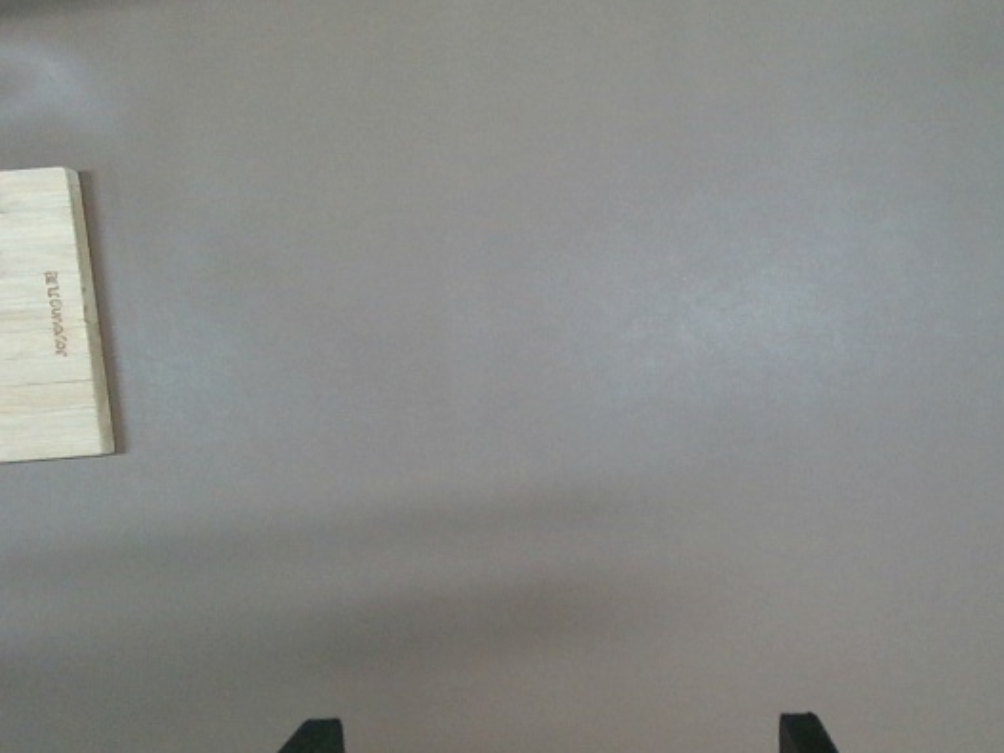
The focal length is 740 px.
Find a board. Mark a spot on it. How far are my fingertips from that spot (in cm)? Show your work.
Where the fingertips would meet: at (565, 723), depth ≈ 16.4 cm
Board: at (52, 370), depth ≈ 60.9 cm
Ahead = object depth - fingertip depth = 60.9 - 16.4 = 44.5 cm
Right of the fingertips ≈ -45.7 cm
Down from the fingertips ≈ -13.0 cm
Straight-line distance = √(ahead² + right² + down²) = √(44.5² + (-45.7)² + (-13.0)²) = 65.1 cm
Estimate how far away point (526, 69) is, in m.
0.600
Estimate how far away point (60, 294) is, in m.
0.604
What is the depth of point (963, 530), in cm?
62.5
